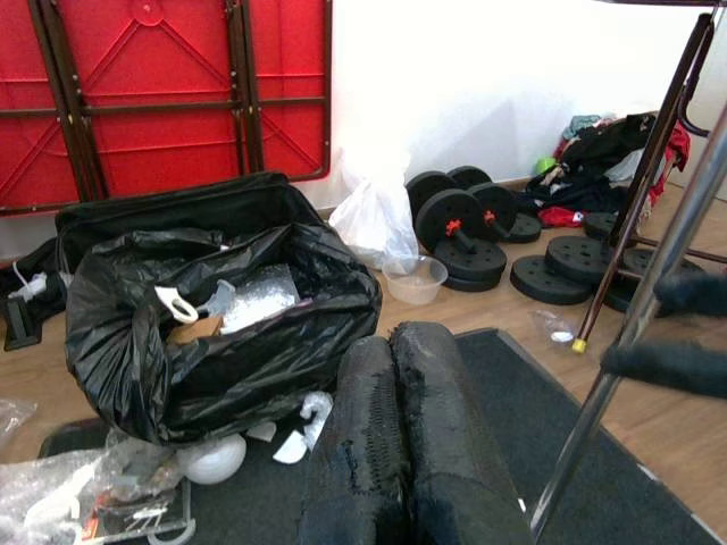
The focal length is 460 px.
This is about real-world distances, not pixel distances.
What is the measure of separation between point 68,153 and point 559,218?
1.43m

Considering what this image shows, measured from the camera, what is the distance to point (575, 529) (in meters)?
0.69

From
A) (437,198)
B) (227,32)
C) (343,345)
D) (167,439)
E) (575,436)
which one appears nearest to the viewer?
(575,436)

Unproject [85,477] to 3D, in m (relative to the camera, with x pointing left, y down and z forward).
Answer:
(0.419, 0.301, 0.672)

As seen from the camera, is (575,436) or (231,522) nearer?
(575,436)

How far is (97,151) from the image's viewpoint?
3.405 ft

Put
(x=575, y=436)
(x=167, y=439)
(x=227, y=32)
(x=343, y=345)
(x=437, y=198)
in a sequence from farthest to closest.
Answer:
1. (x=437, y=198)
2. (x=227, y=32)
3. (x=343, y=345)
4. (x=167, y=439)
5. (x=575, y=436)

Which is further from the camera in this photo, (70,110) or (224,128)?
(224,128)

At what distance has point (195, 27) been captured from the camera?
1.02m

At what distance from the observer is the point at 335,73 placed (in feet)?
4.22

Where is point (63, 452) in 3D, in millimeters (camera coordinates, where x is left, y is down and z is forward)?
(497, 290, 739)

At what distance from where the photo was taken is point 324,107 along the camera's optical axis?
123.6 centimetres

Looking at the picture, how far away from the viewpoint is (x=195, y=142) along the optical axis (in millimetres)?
1130

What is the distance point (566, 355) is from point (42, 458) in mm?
1006

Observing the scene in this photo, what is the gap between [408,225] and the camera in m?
1.24

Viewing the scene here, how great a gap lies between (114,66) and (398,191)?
718 mm

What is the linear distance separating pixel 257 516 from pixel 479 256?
2.757ft

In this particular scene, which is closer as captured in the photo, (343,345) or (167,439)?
(167,439)

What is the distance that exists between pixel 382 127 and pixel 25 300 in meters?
1.04

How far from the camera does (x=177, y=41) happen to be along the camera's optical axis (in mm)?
1014

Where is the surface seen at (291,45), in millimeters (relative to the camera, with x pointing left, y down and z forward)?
(195, -564, 1134)

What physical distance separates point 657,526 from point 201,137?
119.8cm

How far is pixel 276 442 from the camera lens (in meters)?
0.77
